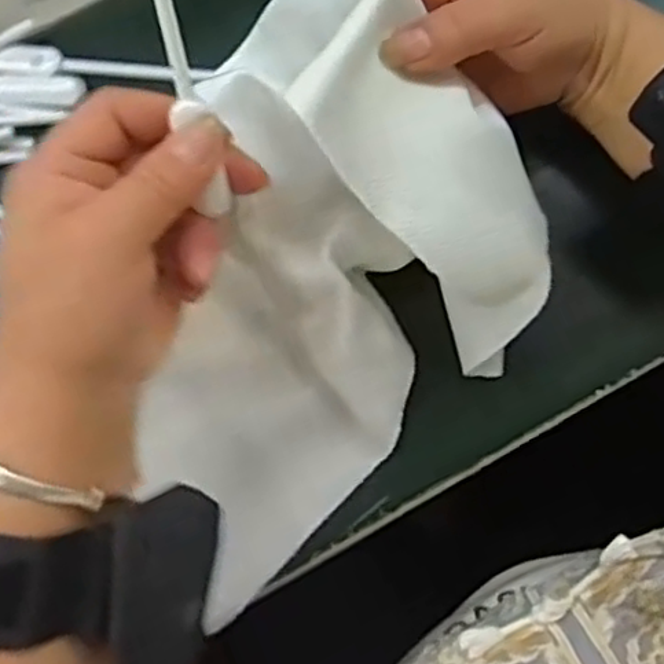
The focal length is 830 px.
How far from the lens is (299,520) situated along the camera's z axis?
0.383m

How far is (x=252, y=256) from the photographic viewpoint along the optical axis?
346 millimetres

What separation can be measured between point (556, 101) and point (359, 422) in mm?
166

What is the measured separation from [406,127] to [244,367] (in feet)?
0.446

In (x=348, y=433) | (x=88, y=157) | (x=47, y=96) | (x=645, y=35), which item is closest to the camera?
(x=88, y=157)

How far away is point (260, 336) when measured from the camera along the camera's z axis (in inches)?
14.90

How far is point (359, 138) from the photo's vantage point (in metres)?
0.294

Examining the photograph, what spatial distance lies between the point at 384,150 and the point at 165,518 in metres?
0.149

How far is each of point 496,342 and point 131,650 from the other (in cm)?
17.9

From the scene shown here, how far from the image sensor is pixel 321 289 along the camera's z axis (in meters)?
0.337

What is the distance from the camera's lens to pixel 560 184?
1.258 feet

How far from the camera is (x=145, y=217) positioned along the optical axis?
0.932 ft

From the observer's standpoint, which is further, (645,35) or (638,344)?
(638,344)

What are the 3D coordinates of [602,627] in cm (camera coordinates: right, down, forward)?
(9.9, 10.6, 31.0)

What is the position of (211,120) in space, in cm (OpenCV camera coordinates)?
(-4.1, -7.4, 28.8)

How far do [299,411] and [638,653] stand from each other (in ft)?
0.547

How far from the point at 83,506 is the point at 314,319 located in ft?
0.355

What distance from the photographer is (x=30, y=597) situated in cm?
29.6

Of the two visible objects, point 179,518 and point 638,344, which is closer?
point 179,518

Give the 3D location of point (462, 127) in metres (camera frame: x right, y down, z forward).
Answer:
(0.051, -0.081, 0.318)

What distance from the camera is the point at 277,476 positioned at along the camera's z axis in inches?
15.13

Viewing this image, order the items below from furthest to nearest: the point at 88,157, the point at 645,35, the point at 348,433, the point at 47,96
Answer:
the point at 47,96, the point at 348,433, the point at 645,35, the point at 88,157
